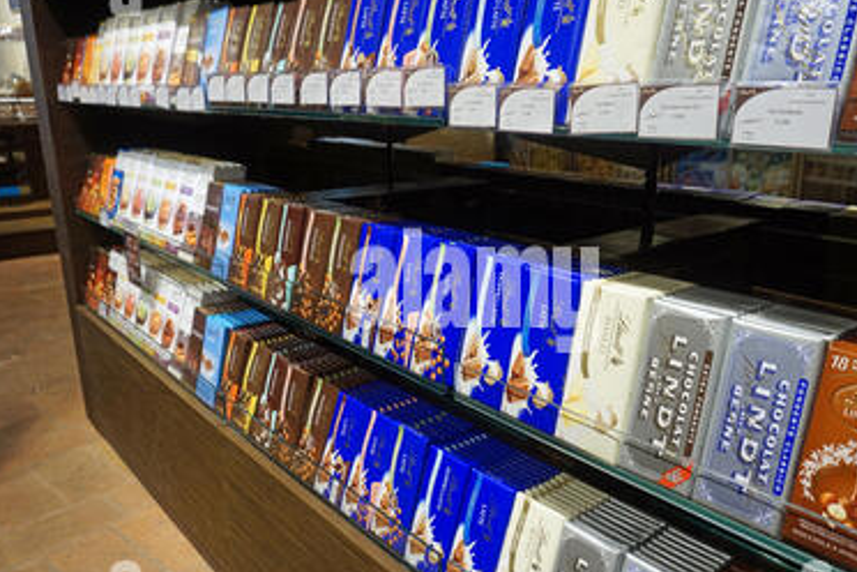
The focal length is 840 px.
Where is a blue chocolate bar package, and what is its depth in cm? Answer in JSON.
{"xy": [542, 347], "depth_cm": 75.3}
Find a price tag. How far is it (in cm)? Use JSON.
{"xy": [784, 116], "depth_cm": 54.9}
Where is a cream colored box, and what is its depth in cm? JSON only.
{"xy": [609, 360], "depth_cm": 70.6}
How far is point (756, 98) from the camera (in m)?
0.558
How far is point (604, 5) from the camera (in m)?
0.678
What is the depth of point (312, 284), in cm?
103.1
